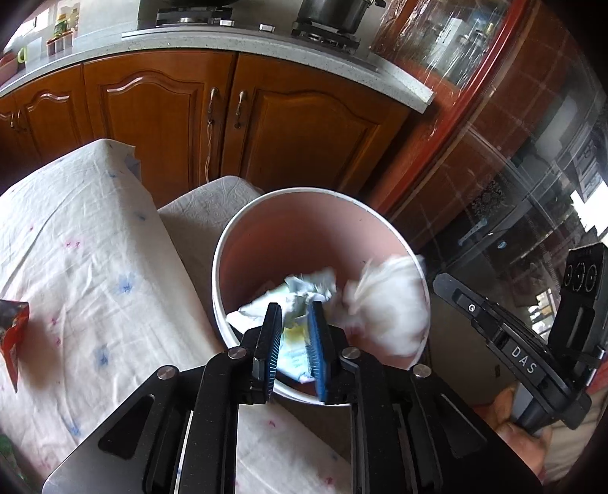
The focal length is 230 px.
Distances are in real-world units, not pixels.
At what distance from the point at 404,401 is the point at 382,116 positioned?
62.1 centimetres

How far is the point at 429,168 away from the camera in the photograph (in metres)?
0.498

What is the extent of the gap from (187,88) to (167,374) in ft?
1.957

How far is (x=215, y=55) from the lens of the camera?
0.359 metres

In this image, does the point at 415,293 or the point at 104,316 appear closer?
the point at 104,316

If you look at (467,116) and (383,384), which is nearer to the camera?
(383,384)

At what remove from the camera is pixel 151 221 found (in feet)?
0.657

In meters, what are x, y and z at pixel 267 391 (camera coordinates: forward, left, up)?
(0.068, 0.008, -0.048)

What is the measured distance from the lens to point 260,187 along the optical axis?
2.379 feet

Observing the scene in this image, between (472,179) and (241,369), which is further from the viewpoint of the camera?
(472,179)

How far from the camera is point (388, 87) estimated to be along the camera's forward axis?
0.410 metres

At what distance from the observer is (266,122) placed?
0.530 metres

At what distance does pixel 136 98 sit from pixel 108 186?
1.470ft

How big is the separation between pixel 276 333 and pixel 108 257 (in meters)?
0.160

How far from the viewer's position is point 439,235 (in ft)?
1.497

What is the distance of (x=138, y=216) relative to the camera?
19.0 centimetres

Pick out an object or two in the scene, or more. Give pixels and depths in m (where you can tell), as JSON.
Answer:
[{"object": "bench", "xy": [76, 266]}, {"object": "printed crumpled paper", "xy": [304, 288], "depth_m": 0.124}, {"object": "pink bin", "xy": [304, 235], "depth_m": 0.280}, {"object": "red wrapper", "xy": [13, 334]}]

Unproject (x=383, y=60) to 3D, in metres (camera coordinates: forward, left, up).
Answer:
(0.608, -0.337, 0.705)
